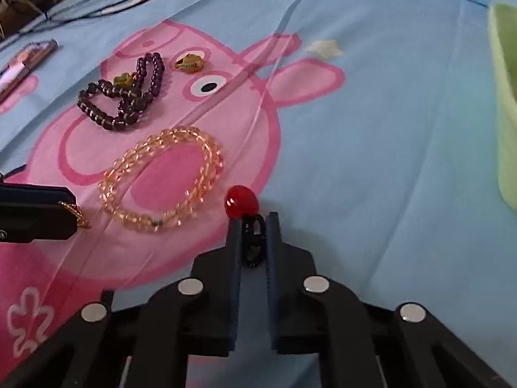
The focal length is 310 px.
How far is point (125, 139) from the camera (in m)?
0.182
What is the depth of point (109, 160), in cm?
17.2
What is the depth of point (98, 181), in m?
0.162
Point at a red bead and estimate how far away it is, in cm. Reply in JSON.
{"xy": [241, 198], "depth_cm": 13.1}
